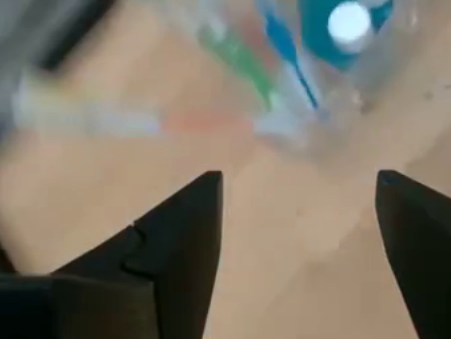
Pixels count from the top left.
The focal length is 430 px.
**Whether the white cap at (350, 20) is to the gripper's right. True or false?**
true

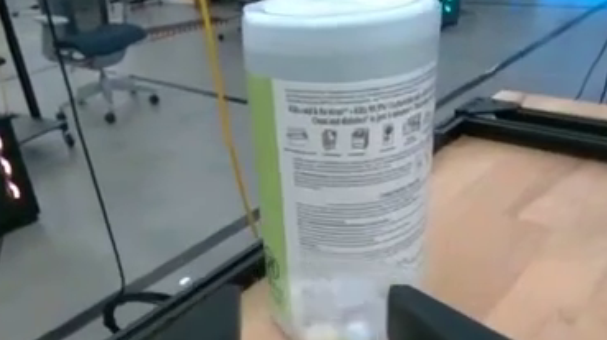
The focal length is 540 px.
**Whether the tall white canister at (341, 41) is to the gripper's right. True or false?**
true

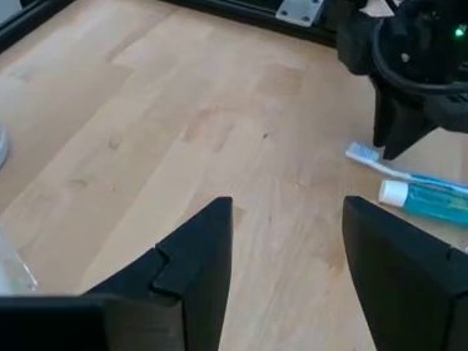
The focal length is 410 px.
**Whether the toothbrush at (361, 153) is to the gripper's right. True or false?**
true

